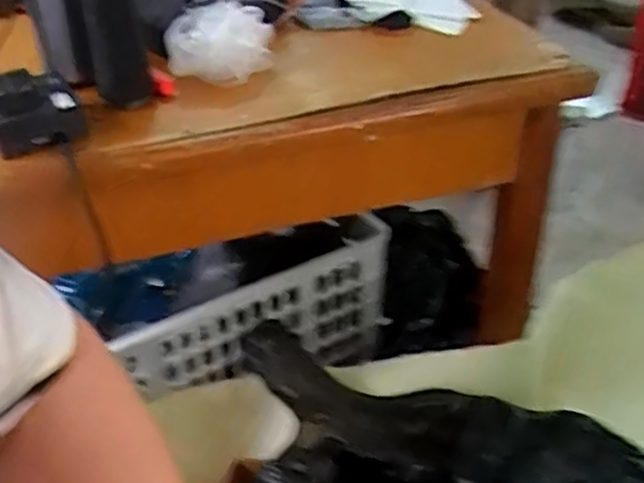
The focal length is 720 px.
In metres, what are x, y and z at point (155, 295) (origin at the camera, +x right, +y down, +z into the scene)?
(-0.214, 0.069, 0.916)

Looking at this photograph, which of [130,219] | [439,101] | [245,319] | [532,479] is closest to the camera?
[130,219]

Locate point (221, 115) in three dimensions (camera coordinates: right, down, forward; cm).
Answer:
(-8.6, -10.8, 61.2)

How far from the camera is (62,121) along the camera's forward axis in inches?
22.62

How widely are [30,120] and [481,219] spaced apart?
862 millimetres

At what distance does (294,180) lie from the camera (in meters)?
0.65

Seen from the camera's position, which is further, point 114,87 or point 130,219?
point 114,87

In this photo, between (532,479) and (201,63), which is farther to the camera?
(532,479)

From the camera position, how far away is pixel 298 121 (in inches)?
23.30

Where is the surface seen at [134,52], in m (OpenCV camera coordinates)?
(-0.166, -0.168, 0.630)

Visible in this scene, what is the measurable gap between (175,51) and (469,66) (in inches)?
11.69

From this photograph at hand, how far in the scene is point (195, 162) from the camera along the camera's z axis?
58.9 centimetres

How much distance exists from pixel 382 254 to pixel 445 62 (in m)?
0.34

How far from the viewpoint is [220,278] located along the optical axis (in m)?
0.97

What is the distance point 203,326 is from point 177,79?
0.36 meters

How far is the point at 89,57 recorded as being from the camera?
0.62m

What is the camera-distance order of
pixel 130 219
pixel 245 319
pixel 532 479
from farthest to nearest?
pixel 245 319 → pixel 532 479 → pixel 130 219

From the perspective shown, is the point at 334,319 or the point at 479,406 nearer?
the point at 479,406

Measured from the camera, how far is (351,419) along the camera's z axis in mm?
853

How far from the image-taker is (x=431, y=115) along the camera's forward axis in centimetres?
61.6

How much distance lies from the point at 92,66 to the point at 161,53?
7.3 cm

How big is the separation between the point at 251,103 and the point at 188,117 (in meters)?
0.06

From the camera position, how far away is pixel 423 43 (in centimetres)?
74.1
